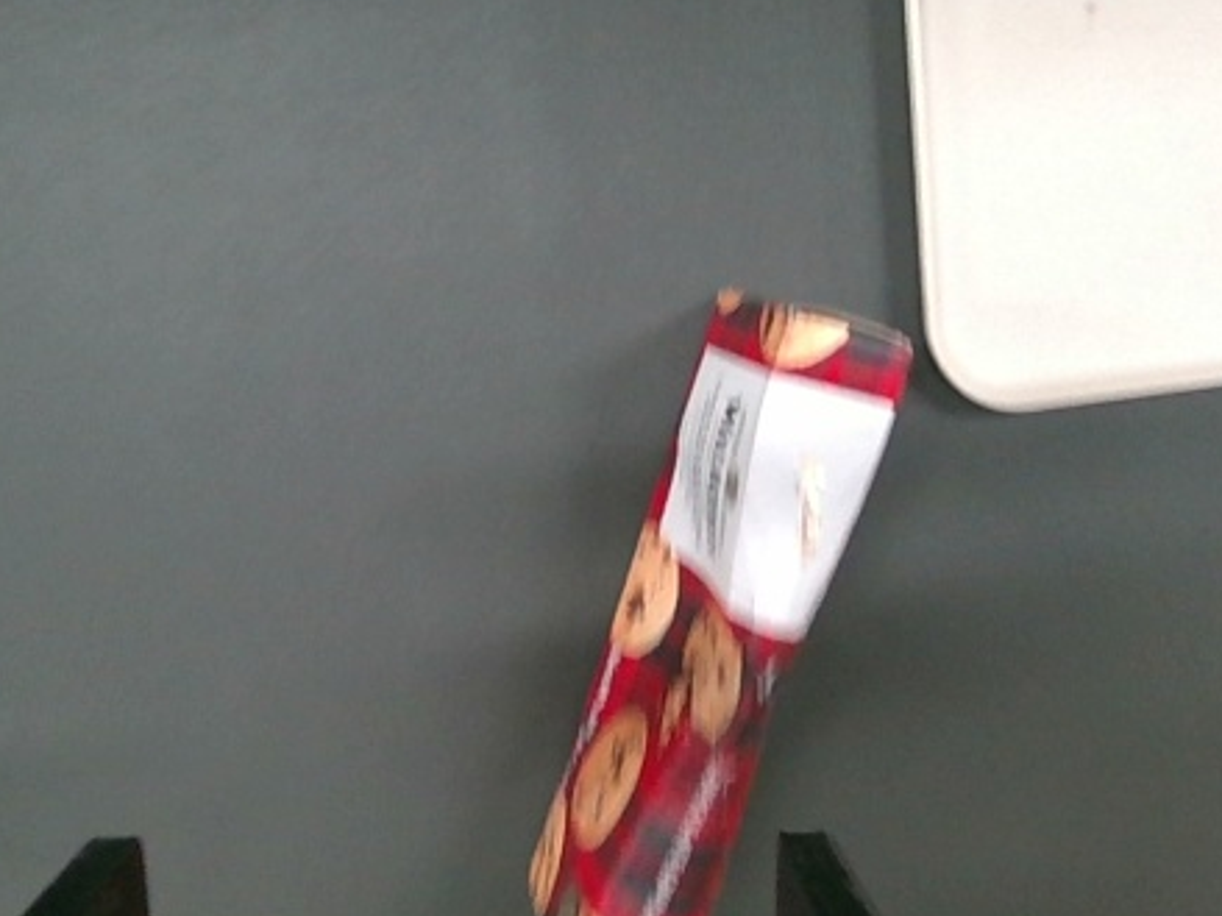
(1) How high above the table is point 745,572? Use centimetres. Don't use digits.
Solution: eight centimetres
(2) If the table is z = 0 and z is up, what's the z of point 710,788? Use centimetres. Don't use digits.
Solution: eight centimetres
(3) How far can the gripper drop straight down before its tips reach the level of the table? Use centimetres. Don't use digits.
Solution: twenty-four centimetres
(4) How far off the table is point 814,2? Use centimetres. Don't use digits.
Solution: zero centimetres
